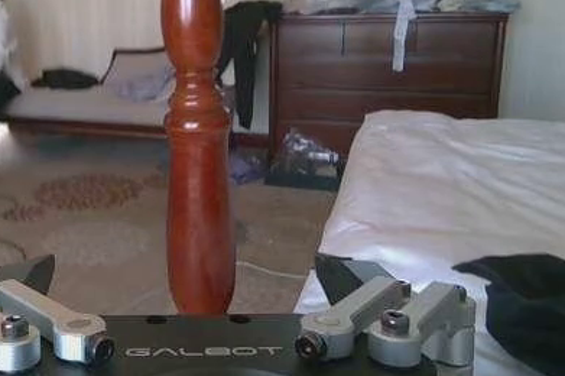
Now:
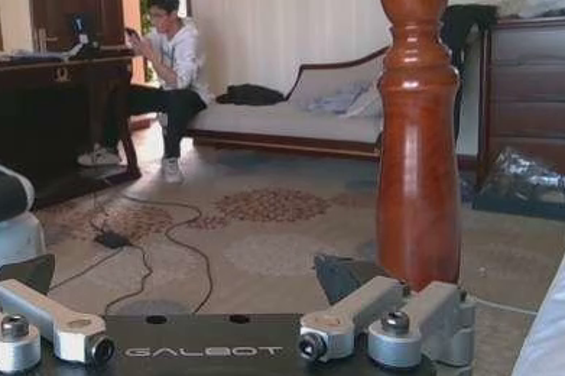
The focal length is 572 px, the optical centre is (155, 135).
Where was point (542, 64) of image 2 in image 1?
[317, 56]
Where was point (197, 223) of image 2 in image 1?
[13, 215]
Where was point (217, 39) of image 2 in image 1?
[30, 21]
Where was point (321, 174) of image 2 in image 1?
[135, 156]
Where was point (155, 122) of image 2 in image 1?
out of view
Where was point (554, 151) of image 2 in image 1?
[326, 130]
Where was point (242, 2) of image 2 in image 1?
out of view
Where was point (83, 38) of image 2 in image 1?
out of view
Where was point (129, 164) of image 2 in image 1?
out of view
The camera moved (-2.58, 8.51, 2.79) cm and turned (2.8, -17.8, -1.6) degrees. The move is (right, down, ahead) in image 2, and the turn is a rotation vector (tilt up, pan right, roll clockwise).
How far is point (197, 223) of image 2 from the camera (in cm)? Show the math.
In image 1: (13, 215)
Lens distortion: small
Without the rotation = (13, 215) rotated by (-2.8, 17.8, 1.6) degrees = (191, 240)
Shift in y = 240 - 223 = 17 px
Pixels from centre = 240 - 135 = 105 px
Depth = (focal length · move down - pixels from centre · move ahead) / shift = (572 · 8.51 - 105 · 2.79) / 17 = (4867.72 - 292.95) / 17 = 4574.77 / 17 = 269.1 cm
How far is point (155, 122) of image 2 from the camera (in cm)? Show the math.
In image 1: out of view, so can't triangulate
Estimated depth ≈ 517.3 cm
